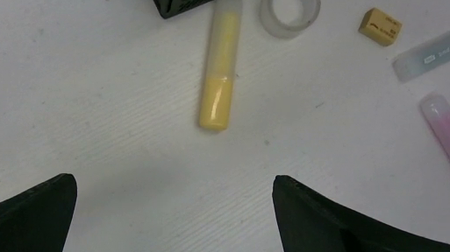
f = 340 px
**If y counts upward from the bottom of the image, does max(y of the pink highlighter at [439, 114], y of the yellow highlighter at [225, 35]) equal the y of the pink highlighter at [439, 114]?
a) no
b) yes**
a)

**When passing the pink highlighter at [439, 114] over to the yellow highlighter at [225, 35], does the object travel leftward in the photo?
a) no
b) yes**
b)

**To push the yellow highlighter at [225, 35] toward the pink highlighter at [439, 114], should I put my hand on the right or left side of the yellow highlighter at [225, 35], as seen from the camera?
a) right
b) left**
b)

